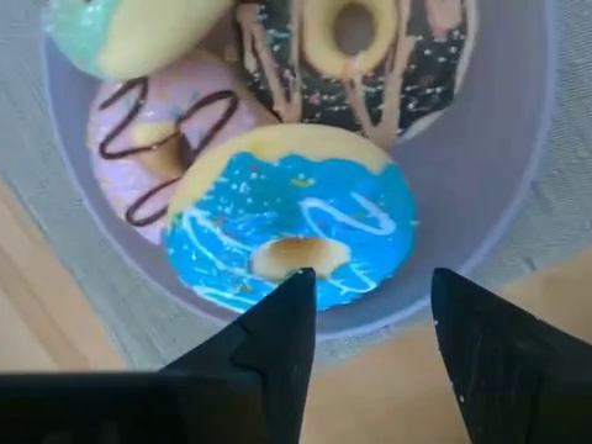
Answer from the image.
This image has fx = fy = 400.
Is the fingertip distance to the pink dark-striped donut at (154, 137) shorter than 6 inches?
yes
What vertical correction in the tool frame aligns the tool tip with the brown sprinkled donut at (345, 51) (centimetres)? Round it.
The up/down move of the end effector in its own frame that lines it up with the brown sprinkled donut at (345, 51) is 6 centimetres up.
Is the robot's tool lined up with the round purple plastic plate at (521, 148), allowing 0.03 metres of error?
no
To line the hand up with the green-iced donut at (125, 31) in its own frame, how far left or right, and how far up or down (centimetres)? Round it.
To center the green-iced donut at (125, 31) on the tool axis, the gripper moves 7 centimetres left and 7 centimetres up.
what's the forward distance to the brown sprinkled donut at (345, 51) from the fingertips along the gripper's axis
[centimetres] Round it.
Around 3 centimetres to go.
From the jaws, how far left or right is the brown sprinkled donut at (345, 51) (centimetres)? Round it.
I'd say 1 centimetre left.
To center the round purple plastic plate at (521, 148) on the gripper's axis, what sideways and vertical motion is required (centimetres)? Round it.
It's 4 centimetres right and 3 centimetres up in the gripper's frame.
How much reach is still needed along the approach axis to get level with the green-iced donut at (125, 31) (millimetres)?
Around 21 millimetres to go.
